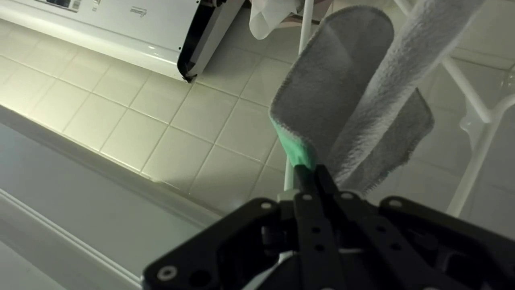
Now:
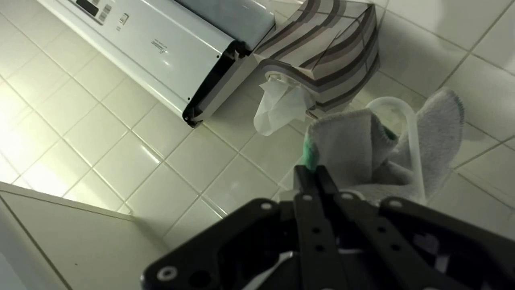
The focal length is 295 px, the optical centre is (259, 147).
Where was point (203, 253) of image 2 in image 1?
on the gripper
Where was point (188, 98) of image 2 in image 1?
[179, 48]
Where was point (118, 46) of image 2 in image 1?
[98, 25]
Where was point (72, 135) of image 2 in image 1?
[72, 128]
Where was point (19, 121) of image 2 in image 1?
hidden
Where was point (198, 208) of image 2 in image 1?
[215, 156]
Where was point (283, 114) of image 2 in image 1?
[277, 11]
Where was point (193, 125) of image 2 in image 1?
[189, 81]
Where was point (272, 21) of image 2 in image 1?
out of view
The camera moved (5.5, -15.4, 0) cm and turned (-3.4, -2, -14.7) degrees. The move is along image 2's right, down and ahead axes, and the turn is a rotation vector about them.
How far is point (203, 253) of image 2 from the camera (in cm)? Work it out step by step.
Match in image 1: it moves with the camera, so can't triangulate
Depth ≈ 9.2 cm
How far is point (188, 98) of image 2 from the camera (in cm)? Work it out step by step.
Match in image 1: (179, 48)
Lens distortion: small
With the camera's turn undone = (179, 48) rotated by (3.4, 2, 14.7) degrees = (218, 13)
Shift in y = 13 − 98 = -85 px
Pixels from centre = 13 − 147 = -134 px
Depth = (focal length × move down − pixels from centre × move ahead) / shift = (295 × (-15.4) − (-134) × 0) / (-85) = (-4543 − 0) / (-85) = -4543 / (-85) = 53.4 cm
